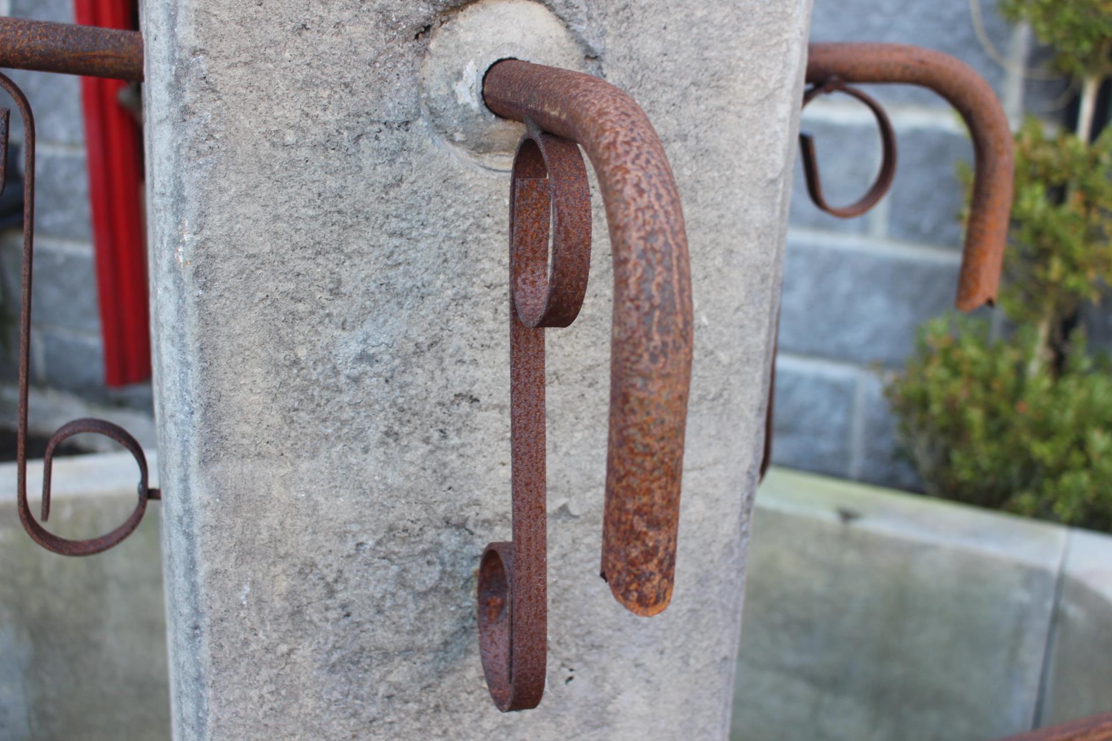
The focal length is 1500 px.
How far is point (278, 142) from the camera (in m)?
0.718
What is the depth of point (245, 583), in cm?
76.7
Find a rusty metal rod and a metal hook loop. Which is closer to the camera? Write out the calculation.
Rusty metal rod: pixel (634, 316), depth ≈ 54.9 cm
Metal hook loop: pixel (531, 309), depth ≈ 69.1 cm
Depths: 54.9 < 69.1
Closer to the camera: rusty metal rod
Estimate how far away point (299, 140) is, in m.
0.722
